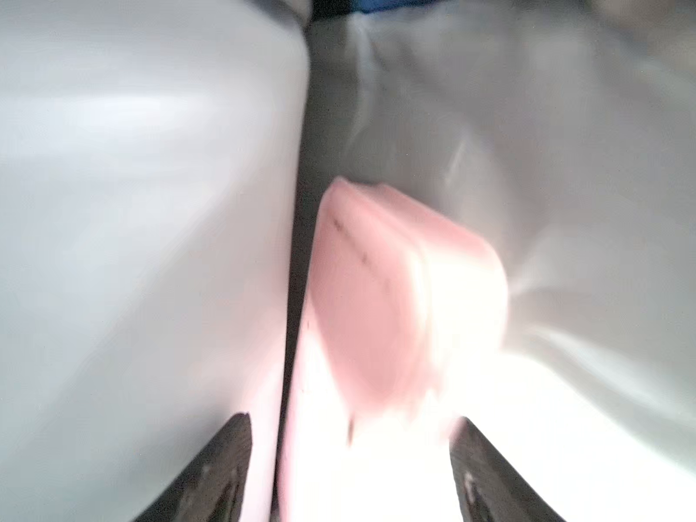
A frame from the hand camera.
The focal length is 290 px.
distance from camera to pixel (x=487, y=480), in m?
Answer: Roughly 0.070 metres.
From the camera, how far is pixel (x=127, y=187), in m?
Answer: Roughly 0.064 metres.
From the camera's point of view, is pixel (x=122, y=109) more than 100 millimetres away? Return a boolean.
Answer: False
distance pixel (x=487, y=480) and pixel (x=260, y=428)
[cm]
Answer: Roughly 6.0 centimetres.
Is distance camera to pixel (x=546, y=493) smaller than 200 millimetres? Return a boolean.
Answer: True
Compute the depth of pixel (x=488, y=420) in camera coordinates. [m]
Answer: Roughly 0.124 metres.
